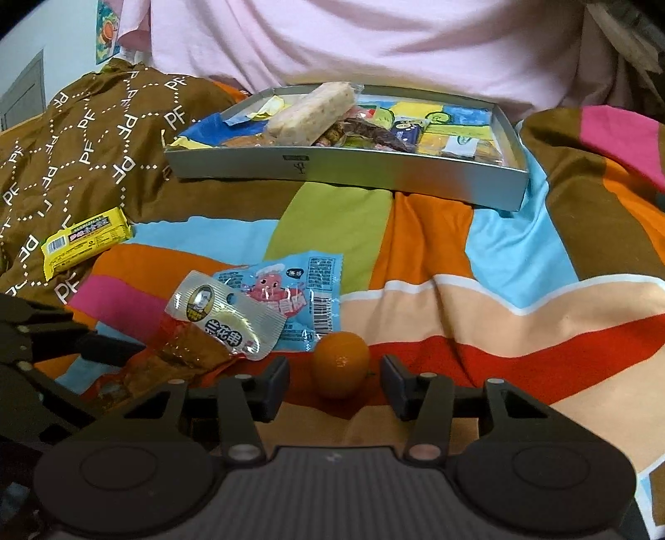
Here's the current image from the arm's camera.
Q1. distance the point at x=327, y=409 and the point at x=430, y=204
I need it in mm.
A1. Roughly 159 mm.

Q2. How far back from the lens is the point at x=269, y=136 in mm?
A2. Roughly 232 mm.

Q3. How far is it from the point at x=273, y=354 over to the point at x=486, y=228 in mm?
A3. Roughly 172 mm.

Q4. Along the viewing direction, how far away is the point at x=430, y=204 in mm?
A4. Roughly 216 mm.

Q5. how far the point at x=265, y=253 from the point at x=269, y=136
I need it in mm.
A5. Roughly 104 mm.

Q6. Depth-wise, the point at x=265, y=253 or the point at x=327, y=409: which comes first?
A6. The point at x=327, y=409.

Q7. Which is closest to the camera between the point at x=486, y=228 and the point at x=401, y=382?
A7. The point at x=401, y=382.

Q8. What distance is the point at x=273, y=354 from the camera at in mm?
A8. Roughly 181 mm.

